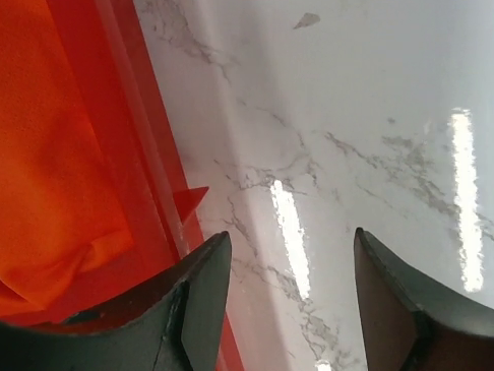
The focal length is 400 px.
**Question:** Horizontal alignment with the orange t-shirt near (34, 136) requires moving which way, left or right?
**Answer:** left

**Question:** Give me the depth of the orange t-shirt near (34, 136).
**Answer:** around 16.0 centimetres

